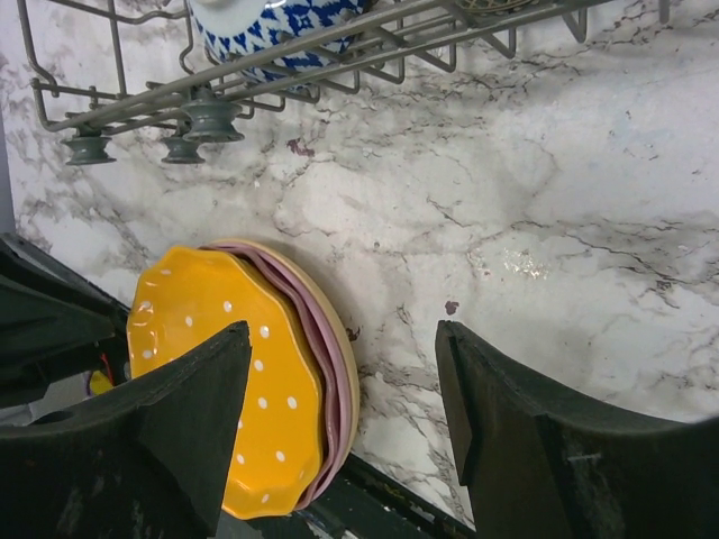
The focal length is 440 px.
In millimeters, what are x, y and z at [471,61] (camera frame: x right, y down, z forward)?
(55, -108, 223)

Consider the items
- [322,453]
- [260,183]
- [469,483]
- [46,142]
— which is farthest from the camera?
[46,142]

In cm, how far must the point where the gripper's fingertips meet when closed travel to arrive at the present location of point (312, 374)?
11.2

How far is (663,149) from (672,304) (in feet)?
0.224

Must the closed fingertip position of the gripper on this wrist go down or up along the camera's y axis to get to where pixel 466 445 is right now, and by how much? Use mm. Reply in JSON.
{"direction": "down", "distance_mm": 26}

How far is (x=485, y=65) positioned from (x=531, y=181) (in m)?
0.063

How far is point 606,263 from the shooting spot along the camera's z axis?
0.678ft

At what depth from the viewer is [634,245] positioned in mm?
199

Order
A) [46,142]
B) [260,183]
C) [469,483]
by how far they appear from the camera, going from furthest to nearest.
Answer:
[46,142] → [260,183] → [469,483]

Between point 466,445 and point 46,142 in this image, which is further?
point 46,142

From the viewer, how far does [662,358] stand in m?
0.202

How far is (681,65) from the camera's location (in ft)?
0.580

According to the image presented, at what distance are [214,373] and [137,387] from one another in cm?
2.3

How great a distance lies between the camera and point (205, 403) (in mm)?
106

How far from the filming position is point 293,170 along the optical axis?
0.304 metres

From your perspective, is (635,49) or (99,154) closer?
(635,49)

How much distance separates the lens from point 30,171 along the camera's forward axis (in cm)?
55.5

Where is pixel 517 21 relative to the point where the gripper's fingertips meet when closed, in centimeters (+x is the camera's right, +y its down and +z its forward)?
(6.1, -10.9, 0.6)

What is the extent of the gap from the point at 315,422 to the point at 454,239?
13.3cm

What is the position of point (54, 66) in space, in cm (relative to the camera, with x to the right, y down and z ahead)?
(-33.1, -22.1, 46.6)

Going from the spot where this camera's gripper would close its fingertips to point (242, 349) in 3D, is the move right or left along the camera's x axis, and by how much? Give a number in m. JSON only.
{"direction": "left", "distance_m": 0.032}

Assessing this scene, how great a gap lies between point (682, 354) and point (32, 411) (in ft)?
2.920

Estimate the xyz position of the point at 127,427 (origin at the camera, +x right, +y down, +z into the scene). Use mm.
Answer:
(-39, 26, 72)

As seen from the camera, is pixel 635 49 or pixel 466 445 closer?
pixel 466 445

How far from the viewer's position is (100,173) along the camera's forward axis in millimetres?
456

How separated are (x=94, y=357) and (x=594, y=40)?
56.3cm

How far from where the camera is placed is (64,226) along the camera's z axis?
1.738 feet
